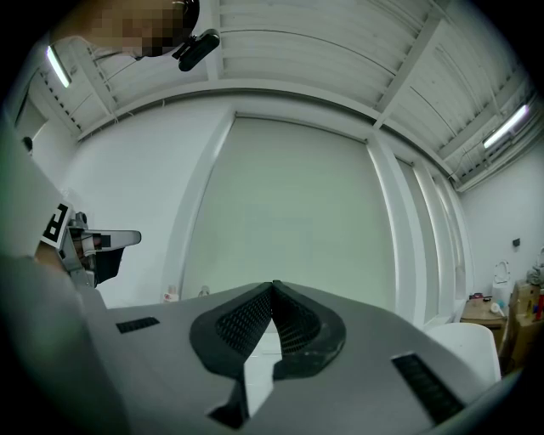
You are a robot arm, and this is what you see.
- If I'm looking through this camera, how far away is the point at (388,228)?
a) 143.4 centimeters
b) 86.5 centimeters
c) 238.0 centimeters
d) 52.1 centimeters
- b) 86.5 centimeters
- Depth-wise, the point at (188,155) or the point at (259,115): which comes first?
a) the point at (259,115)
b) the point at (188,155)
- b) the point at (188,155)
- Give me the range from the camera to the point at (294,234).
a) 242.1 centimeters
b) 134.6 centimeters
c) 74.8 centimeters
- c) 74.8 centimeters
